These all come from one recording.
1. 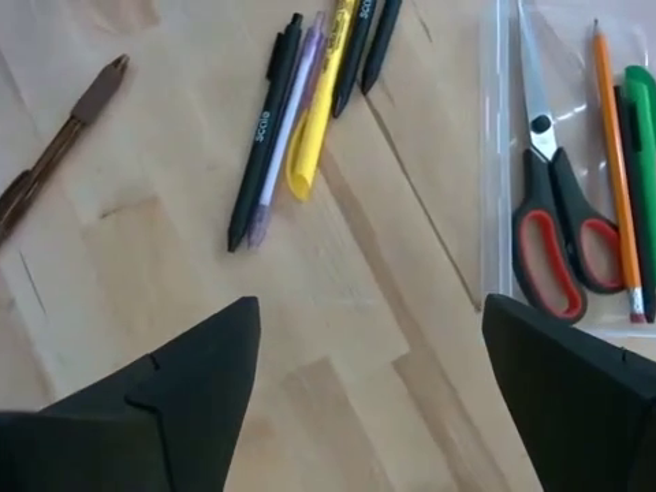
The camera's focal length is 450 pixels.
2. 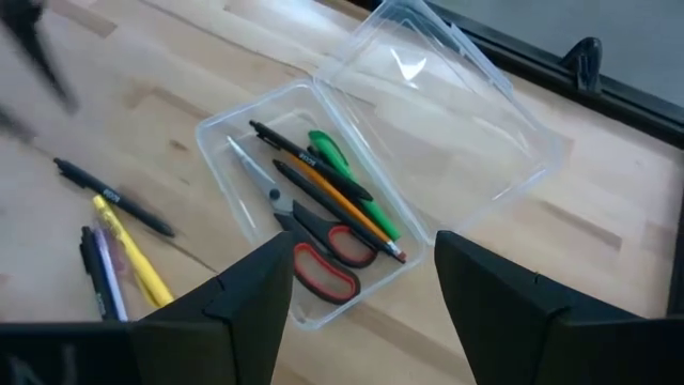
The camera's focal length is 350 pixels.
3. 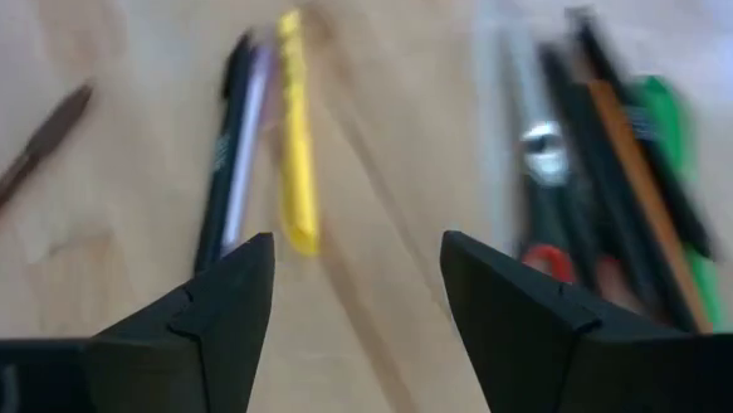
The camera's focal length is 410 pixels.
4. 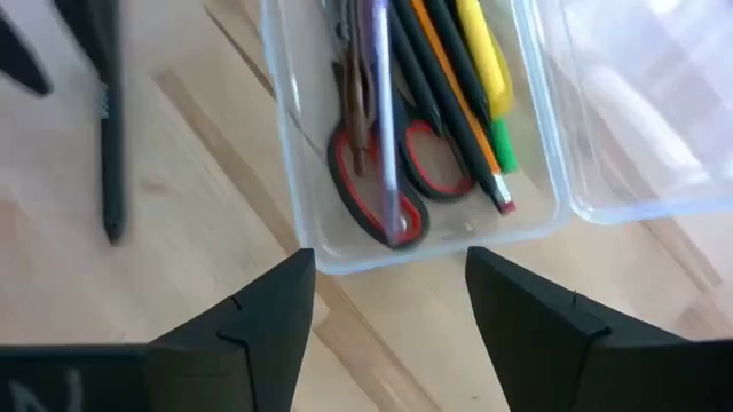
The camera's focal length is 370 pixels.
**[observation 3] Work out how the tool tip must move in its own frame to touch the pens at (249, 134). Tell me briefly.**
5.2 cm left, 0.7 cm up and 11.3 cm forward, gripper frame.

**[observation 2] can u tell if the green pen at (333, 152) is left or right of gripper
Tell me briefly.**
Left for the green pen at (333, 152).

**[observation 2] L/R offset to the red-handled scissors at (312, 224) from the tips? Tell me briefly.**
It's 3.6 cm left.

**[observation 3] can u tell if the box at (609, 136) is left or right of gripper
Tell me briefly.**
Looks like right.

